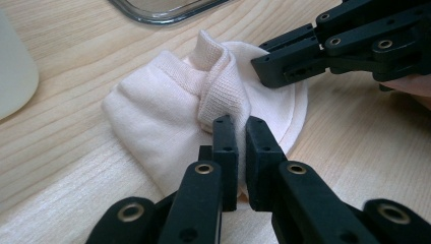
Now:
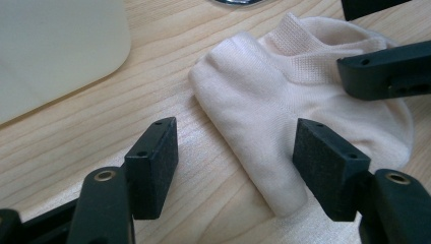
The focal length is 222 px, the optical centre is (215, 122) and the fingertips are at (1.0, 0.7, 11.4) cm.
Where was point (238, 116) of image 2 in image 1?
[154, 144]
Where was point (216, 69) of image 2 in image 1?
[128, 99]
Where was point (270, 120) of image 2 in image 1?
[187, 145]
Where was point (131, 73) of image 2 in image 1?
[42, 108]
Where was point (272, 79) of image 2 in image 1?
[187, 106]
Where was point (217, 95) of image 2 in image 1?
[132, 125]
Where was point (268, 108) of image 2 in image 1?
[185, 134]
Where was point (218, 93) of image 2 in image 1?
[132, 122]
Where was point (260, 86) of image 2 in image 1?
[175, 114]
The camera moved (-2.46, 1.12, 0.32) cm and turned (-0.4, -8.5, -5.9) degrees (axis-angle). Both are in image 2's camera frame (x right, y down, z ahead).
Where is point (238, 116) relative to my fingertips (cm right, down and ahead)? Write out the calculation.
Match in image 1: (154, 144)
Lens distortion: small
Without the rotation = (154, 144) rotated by (0.4, 8.5, 5.9) degrees = (186, 137)
Shift in x = 186 - 238 = -52 px
Pixels from centre = 186 - 215 = -29 px
Depth = (focal length × move right - pixels from centre × move ahead) / shift = (222 × (-2.46) - (-29) × 0.32) / (-52) = (-546.12 - (-9.28)) / (-52) = -536.84 / (-52) = 10.3 cm
Right of the camera = (x - centre x) × depth / focal length = (238 - 215) × 10.3 / 222 = 1.1 cm
Down from the camera = (y - centre y) × depth / focal length = (116 - 122) × 10.3 / 222 = -0.3 cm
From the fingertips = (right, down, depth) - fingertips = (1.1, -0.3, 10.3) - (1.0, 0.7, 11.4) = (0.1, -1.0, -1.1) cm
Between the fingers? maybe
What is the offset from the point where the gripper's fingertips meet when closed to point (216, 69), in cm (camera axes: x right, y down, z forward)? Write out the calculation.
Match in image 1: (128, 99)
Lens distortion: small
Without the rotation = (128, 99) rotated by (0.4, 8.5, 5.9) degrees = (167, 92)
Shift in x = 167 - 216 = -49 px
Pixels from centre = 167 - 215 = -48 px
Depth = (focal length × move right - pixels from centre × move ahead) / shift = (222 × (-2.46) - (-48) × 0.32) / (-49) = (-546.12 - (-15.36)) / (-49) = -530.76 / (-49) = 10.8 cm
Right of the camera = (x - centre x) × depth / focal length = (216 - 215) × 10.8 / 222 = 0.0 cm
Down from the camera = (y - centre y) × depth / focal length = (69 - 122) × 10.8 / 222 = -2.6 cm
From the fingertips = (right, down, depth) - fingertips = (0.0, -2.6, 10.8) - (1.0, 0.7, 11.4) = (-1.0, -3.3, -0.6) cm
Between the fingers? no
